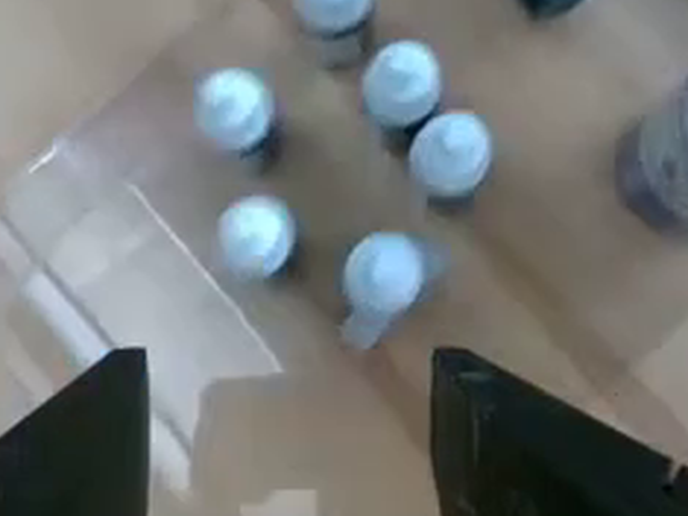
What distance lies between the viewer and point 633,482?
7.6 centimetres

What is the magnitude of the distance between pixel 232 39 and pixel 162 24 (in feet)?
0.07

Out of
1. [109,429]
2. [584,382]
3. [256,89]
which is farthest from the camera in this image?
[584,382]

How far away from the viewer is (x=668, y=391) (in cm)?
25.0

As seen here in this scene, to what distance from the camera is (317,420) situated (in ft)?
0.82

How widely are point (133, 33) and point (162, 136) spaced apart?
0.03 metres

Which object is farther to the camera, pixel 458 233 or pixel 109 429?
pixel 458 233

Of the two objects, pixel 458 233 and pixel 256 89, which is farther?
pixel 458 233

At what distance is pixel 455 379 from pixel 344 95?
0.17m

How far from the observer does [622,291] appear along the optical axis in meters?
0.25

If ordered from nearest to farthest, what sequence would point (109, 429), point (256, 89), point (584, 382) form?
point (109, 429)
point (256, 89)
point (584, 382)

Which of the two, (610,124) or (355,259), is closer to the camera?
(355,259)

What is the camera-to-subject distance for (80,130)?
0.861 feet

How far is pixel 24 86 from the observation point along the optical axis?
10.42 inches

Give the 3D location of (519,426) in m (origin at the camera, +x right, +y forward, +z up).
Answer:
(0.015, 0.086, -0.015)

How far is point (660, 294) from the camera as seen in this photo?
0.829 feet

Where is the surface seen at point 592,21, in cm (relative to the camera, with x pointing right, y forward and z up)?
(6.4, 26.1, 6.3)

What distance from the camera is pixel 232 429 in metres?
0.25

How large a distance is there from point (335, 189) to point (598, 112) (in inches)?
2.80

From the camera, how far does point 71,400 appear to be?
0.09 metres

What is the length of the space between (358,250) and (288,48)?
73mm

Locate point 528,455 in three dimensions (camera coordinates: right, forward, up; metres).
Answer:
(0.015, 0.082, -0.016)
